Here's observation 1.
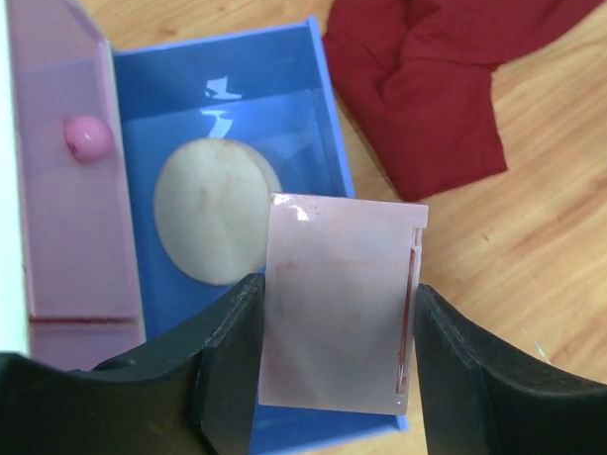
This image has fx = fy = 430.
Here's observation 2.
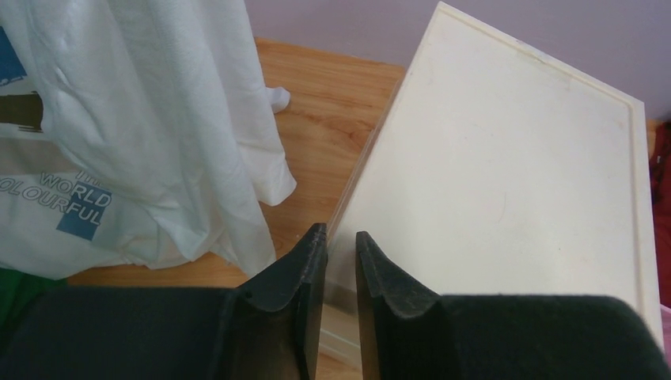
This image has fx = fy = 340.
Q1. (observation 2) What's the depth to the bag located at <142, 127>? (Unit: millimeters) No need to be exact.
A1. Around 157 mm.

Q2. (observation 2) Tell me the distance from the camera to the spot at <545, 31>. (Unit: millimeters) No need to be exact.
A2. Around 494 mm.

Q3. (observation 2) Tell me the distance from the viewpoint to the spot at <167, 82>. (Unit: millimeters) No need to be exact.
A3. Around 128 mm.

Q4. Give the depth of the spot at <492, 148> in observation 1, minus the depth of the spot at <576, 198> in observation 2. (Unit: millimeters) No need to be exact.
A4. 180 mm.

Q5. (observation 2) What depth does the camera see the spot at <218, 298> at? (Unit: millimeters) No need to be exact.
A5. Around 33 mm.

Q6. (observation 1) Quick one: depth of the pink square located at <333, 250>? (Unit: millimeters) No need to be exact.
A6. Around 138 mm.

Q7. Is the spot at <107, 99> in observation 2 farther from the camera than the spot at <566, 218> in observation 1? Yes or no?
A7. No.

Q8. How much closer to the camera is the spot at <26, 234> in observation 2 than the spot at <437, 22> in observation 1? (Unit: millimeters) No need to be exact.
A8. 74 mm.

